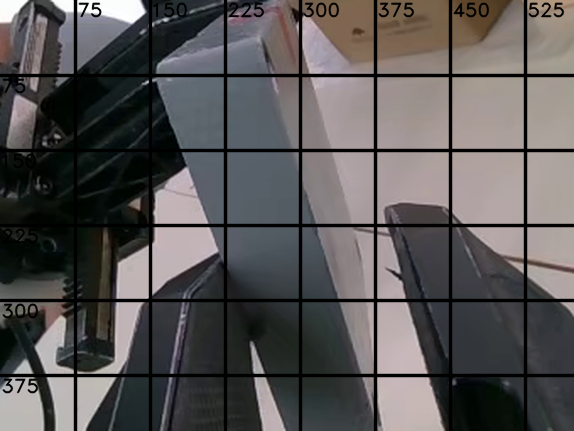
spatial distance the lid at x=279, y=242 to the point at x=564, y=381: 4.1 cm
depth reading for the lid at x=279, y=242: 9.0 cm
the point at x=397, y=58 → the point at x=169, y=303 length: 50.6 cm
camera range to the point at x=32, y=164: 16.1 cm
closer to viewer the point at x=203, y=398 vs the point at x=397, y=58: the point at x=203, y=398
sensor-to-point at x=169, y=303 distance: 8.1 cm
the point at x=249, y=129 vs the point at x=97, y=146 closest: the point at x=249, y=129
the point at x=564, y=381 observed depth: 6.1 cm
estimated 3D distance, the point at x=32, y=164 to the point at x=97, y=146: 2.0 cm
